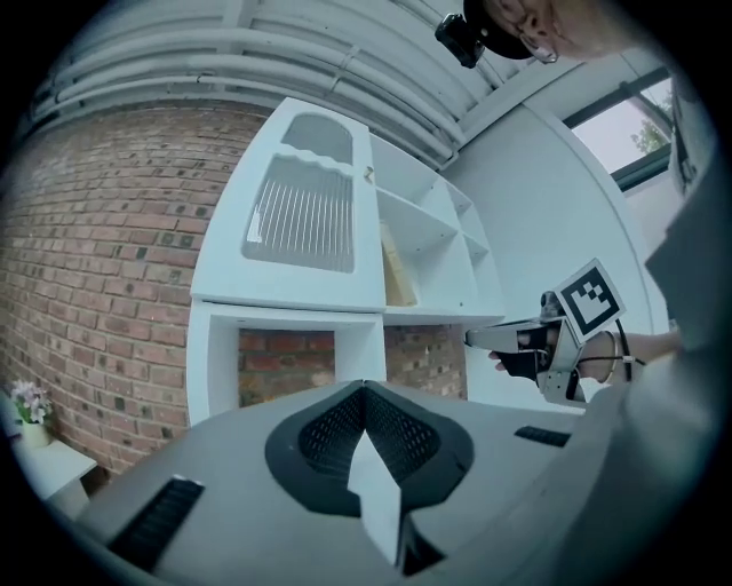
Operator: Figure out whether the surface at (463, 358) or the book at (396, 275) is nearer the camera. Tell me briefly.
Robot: The nearer one is the book at (396, 275).
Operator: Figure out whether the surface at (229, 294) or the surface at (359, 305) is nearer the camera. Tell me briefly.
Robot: The nearer one is the surface at (229, 294).
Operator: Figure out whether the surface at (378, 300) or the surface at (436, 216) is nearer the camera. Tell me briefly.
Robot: The nearer one is the surface at (378, 300).
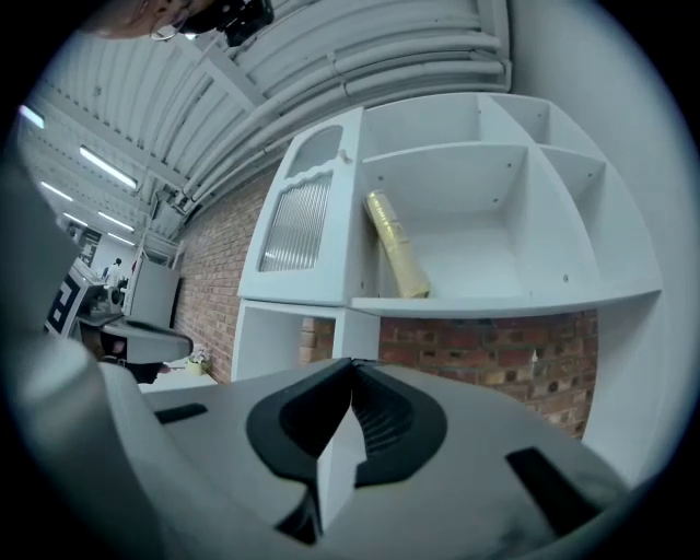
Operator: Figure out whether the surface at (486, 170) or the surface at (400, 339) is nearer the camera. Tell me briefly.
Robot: The nearer one is the surface at (486, 170).
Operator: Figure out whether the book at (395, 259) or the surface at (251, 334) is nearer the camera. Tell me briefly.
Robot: The nearer one is the book at (395, 259).
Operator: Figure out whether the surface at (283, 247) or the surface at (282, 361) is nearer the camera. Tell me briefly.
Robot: The nearer one is the surface at (283, 247).
